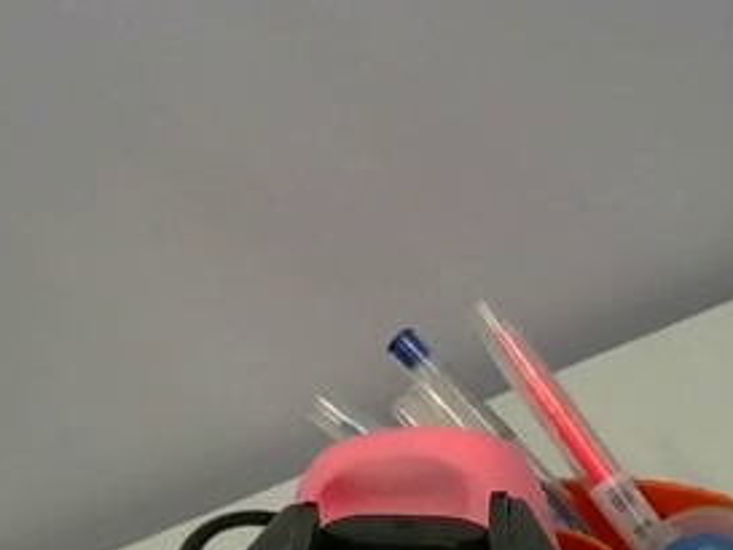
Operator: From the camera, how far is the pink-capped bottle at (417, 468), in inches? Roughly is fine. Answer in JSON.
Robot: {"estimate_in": 7}
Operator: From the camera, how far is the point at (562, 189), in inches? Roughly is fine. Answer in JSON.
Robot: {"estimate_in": 18}
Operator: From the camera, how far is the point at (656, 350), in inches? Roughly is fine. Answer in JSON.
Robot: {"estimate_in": 18}
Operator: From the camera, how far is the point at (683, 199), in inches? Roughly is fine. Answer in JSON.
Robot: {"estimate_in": 19}
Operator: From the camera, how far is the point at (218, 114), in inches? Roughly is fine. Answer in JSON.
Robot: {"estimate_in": 17}
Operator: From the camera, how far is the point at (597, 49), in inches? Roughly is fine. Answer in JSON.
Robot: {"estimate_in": 18}
